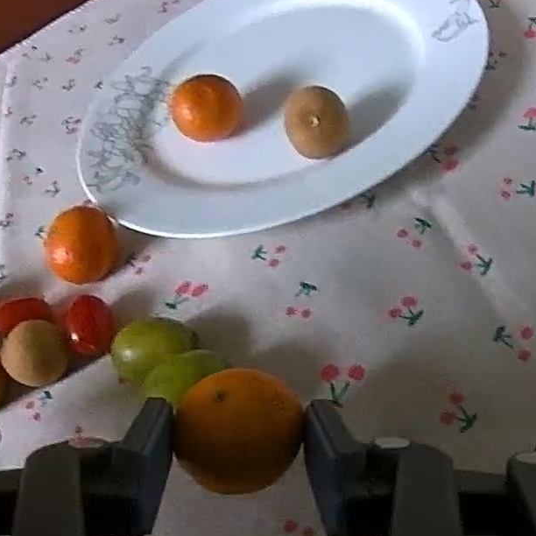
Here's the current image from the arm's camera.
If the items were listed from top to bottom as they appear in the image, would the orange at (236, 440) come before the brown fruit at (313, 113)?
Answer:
no
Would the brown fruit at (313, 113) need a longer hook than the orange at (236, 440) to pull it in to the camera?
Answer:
yes
